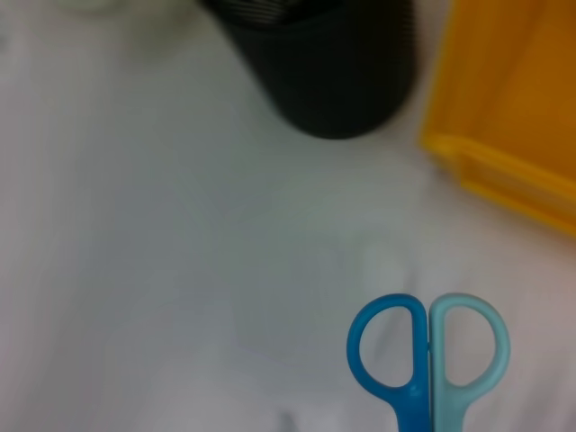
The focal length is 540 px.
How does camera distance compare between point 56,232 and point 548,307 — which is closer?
point 548,307

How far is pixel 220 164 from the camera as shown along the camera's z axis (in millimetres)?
293

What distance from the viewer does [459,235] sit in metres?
0.254

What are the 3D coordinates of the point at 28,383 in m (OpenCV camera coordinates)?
(-0.142, 0.089, 0.294)

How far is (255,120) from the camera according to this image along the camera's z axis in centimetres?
29.4

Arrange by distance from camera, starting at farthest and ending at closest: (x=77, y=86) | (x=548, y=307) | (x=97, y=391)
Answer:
(x=77, y=86) > (x=97, y=391) > (x=548, y=307)

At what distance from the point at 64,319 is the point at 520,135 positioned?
251 millimetres

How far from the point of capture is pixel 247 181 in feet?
0.941

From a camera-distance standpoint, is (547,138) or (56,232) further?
(56,232)

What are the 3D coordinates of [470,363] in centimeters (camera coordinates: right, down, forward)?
(7.7, 6.4, 24.0)

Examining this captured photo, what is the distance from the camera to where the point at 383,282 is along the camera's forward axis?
0.257 metres

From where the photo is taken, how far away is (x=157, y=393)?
0.273m

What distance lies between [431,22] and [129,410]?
0.249 m

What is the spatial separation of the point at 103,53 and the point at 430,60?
7.51 inches

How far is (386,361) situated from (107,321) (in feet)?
0.480

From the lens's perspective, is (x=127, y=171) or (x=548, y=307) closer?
(x=548, y=307)

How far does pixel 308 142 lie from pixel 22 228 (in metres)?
0.173

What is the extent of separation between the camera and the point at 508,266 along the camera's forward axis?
24.5 cm

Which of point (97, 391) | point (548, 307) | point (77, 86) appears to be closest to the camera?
point (548, 307)

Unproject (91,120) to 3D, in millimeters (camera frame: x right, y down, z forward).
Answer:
(-118, -57, 320)

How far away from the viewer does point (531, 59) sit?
0.263m

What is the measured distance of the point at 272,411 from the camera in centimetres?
25.7

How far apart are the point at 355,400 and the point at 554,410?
0.273 feet
